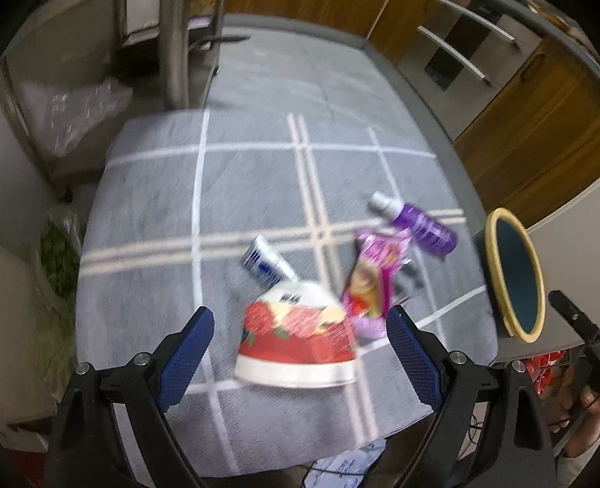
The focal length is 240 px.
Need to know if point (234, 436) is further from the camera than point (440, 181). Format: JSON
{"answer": false}
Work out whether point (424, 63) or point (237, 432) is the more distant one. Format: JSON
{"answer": "point (424, 63)"}
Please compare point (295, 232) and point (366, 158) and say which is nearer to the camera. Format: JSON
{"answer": "point (295, 232)"}
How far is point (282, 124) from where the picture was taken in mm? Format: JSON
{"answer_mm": 294}
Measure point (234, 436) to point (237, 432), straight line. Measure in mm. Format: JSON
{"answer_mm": 5}
